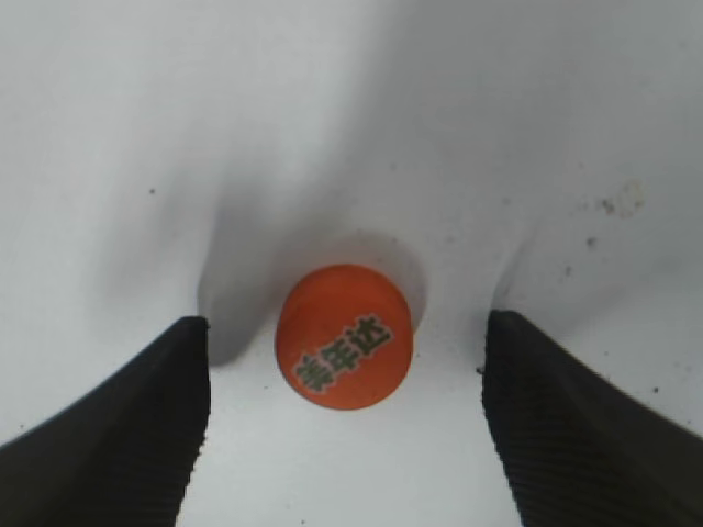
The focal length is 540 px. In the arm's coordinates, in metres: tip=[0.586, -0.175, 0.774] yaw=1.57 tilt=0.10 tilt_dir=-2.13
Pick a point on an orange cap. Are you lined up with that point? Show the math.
Orange cap: at (345, 326)
Spot straight below the gripper: (349, 356)
Offset right in the picture ≈ 0.000 m
Offset up in the picture ≈ 0.015 m
Picture right, in the arm's axes = (cos(yaw), sin(yaw)) = (cos(1.57), sin(1.57)) = (0.001, 1.000)
Picture up, in the arm's axes = (-sin(yaw), cos(yaw)) = (-1.000, 0.001)
Move = offset right * picture right + offset up * picture up = 0.000 * (0.001, 1.000) + 0.015 * (-1.000, 0.001) = (-0.015, 0.000) m
Goal = tip + move = (0.586, -0.175) + (-0.015, 0.000) = (0.571, -0.175) m
Distance to move = sqrt((-0.015)^2 + 0.000^2) = 0.015 m
Lined up (within 0.02 m)? 0.015 < 0.02, so yes
